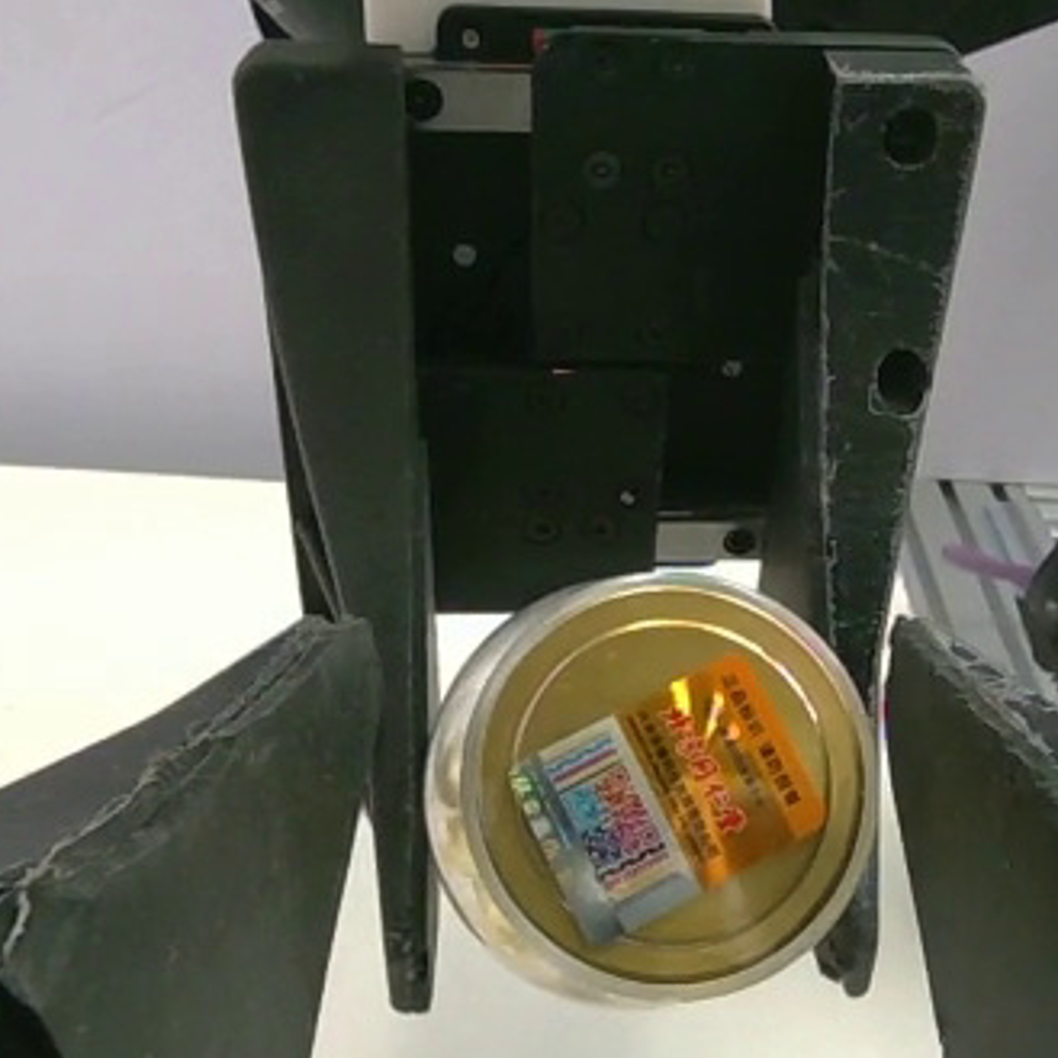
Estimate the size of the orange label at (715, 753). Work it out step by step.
Actual span ≈ 1.8 cm
Endpoints: (679, 683), (769, 854)
Apparent span = sqrt((769 - 679)^2 + (854 - 683)^2) = 193 px
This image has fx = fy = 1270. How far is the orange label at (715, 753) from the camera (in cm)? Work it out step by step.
Depth = focal length * actual span / apparent span = 1270 * 1.8 / 193 = 11.8 cm
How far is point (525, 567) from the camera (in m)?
0.213
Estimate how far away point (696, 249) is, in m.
0.186
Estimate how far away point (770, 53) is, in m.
0.173
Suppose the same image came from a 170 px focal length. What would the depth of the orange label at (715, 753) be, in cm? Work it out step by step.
Depth = focal length * actual span / apparent span = 170 * 1.8 / 193 = 1.6 cm
